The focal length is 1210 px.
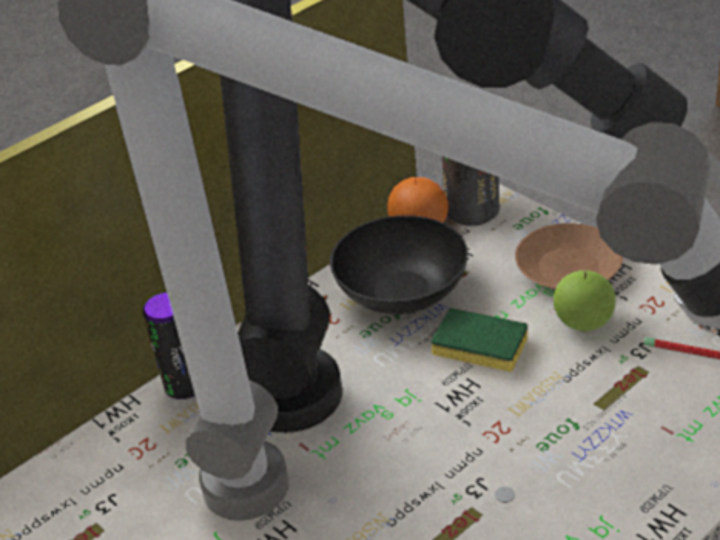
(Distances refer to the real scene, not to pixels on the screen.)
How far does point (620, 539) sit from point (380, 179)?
79.9 cm

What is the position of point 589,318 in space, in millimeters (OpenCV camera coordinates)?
(281, 59, 1481)

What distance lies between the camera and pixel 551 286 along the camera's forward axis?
1.56 metres

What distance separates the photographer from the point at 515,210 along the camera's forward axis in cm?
173.6

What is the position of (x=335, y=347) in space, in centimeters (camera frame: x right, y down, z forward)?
(-3.1, 9.9, 154.5)

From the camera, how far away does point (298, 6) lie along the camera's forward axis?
5.409 feet

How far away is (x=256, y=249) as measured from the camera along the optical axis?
129.3cm

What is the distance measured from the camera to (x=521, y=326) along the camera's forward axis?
1.50 metres

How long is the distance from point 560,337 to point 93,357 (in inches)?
24.48

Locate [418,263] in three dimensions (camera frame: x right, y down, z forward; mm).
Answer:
(80, -9, 1650)

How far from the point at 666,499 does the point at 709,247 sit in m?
0.47

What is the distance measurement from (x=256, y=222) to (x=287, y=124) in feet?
0.40

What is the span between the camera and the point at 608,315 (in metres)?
1.49

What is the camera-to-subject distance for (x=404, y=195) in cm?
166.7

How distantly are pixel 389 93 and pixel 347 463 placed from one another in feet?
1.90

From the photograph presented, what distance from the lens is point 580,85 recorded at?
1.07 m

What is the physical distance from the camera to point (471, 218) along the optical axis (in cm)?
170.2
